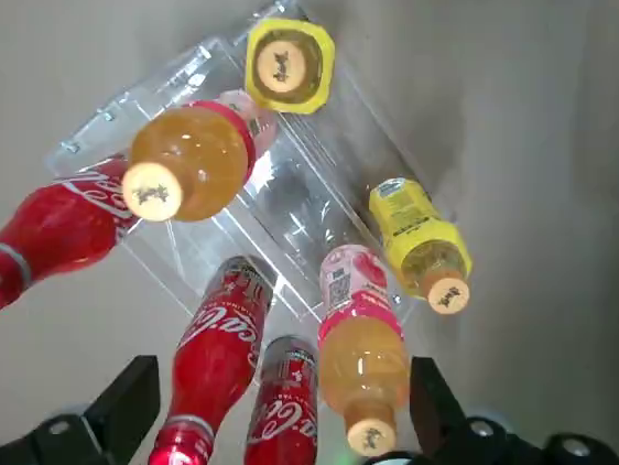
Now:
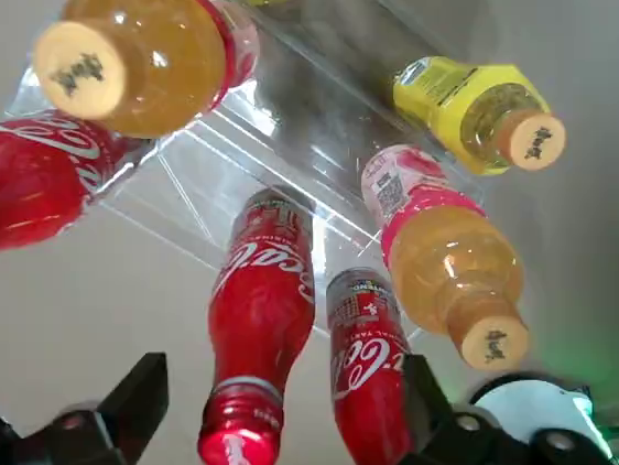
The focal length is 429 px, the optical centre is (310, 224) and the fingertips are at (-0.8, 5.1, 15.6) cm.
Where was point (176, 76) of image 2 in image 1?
[212, 187]
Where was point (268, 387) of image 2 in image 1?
[206, 427]
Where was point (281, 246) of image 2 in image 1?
[244, 317]
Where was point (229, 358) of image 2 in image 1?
[184, 399]
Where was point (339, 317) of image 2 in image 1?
[271, 375]
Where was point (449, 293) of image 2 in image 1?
[354, 389]
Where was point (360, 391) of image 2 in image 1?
[269, 442]
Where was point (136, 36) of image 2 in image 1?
[189, 162]
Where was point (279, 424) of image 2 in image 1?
[208, 456]
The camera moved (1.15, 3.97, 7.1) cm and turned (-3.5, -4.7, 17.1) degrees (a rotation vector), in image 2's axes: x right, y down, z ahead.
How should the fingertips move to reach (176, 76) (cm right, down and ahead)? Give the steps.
In image 1: (212, 187)
Lens distortion: small
With the camera's turn undone = (212, 187) rotated by (3.5, 4.7, -17.1) degrees = (237, 187)
Disparity in y = 187 − 76 = 111 px
Pixels from centre = 187 − 224 = -37 px
Depth = (focal length × move down − pixels from centre × move ahead) / disparity = (429 × 3.97 − (-37) × 7.1) / 111 = (1703.13 − (-262.7)) / 111 = 1965.83 / 111 = 17.7 cm
Right of the camera = (x − centre x) × depth / focal length = (176 − 310) × 17.7 / 429 = -5.5 cm
Down from the camera = (y − centre y) × depth / focal length = (76 − 224) × 17.7 / 429 = -6.1 cm
Offset = (right, down, depth) − fingertips = (-5.5, -6.1, 17.7) − (-0.8, 5.1, 15.6) = (-4.7, -11.2, 2.1) cm
Between the fingers? no
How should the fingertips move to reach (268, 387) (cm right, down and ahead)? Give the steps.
In image 1: (206, 427)
Lens distortion: small
With the camera's turn undone = (206, 427) rotated by (3.5, 4.7, -17.1) degrees = (302, 410)
Disparity in x = 302 − 268 = 34 px
Pixels from centre = 302 − 310 = -8 px
Depth = (focal length × move right − pixels from centre × move ahead) / disparity = (429 × 1.15 − (-8) × 7.1) / 34 = (493.35 − (-56.8)) / 34 = 550.15 / 34 = 16.2 cm
Right of the camera = (x − centre x) × depth / focal length = (268 − 310) × 16.2 / 429 = -1.6 cm
Down from the camera = (y − centre y) × depth / focal length = (387 − 224) × 16.2 / 429 = 6.2 cm
Offset = (right, down, depth) − fingertips = (-1.6, 6.2, 16.2) − (-0.8, 5.1, 15.6) = (-0.8, 1.1, 0.6) cm
Between the fingers? maybe
